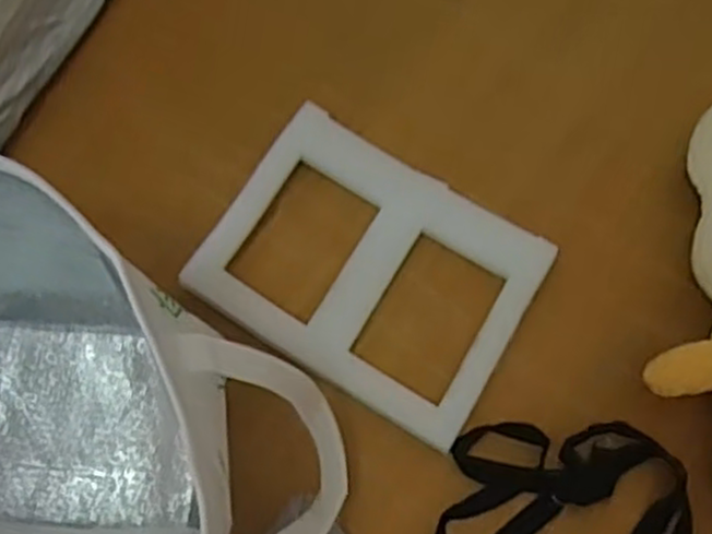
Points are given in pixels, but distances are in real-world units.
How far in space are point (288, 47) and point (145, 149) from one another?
7.50 inches

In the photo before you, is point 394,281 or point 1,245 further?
point 394,281

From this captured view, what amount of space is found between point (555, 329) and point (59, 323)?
42.8 cm

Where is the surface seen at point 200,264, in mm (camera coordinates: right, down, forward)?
(-132, -2, 706)

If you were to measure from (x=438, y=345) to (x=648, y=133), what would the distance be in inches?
11.70

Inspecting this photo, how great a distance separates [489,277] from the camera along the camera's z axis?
0.738 metres

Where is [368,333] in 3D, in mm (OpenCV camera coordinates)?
(11, 58, 716)

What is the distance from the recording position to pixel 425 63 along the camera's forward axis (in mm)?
854

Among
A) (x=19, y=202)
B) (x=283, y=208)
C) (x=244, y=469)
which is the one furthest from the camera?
(x=283, y=208)

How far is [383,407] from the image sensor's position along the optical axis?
68.1 centimetres

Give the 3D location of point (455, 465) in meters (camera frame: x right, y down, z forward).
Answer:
(0.082, 0.162, 0.671)

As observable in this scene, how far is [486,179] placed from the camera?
2.587 feet

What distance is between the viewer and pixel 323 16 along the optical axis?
0.870m

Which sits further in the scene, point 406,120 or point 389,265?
point 406,120

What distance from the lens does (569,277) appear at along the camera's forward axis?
0.738 m

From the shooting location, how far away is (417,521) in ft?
2.143

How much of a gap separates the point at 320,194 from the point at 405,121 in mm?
131

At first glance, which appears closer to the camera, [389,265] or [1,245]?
[1,245]

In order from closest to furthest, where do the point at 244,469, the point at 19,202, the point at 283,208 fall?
the point at 19,202, the point at 244,469, the point at 283,208

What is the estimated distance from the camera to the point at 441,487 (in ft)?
2.174

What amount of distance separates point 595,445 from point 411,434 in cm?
15.5

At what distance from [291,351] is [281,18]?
0.376 meters

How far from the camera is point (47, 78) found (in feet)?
2.574
